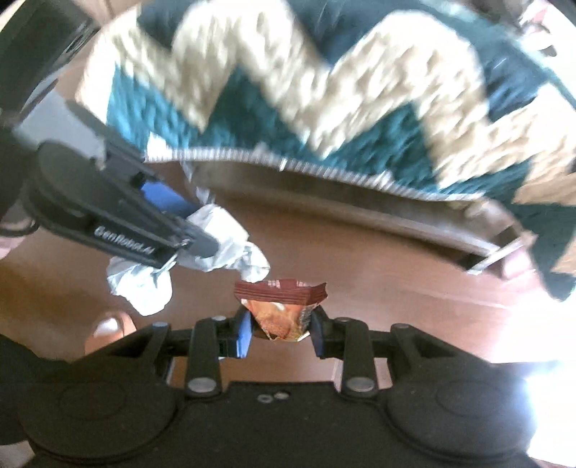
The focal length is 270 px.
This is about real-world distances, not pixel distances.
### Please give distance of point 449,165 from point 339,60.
approximately 16.1cm

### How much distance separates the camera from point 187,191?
approximately 54.0cm

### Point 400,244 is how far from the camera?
approximately 48.3cm

